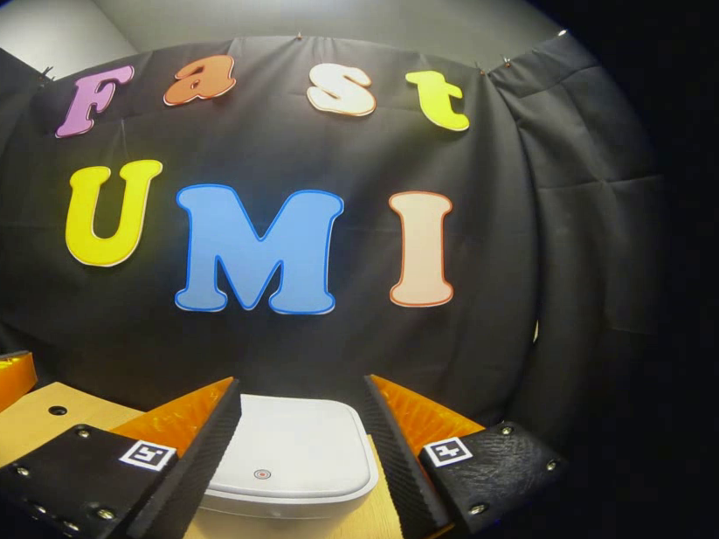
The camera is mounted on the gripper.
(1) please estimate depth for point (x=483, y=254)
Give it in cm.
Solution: Looks like 68.4 centimeters.
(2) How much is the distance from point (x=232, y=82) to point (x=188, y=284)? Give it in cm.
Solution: Roughly 58.0 centimeters.
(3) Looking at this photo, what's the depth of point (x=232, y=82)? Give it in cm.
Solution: It's about 49.8 centimeters away.
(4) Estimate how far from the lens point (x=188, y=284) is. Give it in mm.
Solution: That's 481 millimeters.
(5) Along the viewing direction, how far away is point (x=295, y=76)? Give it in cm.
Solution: Looks like 54.8 centimeters.
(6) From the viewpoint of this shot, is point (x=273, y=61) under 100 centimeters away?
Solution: Yes
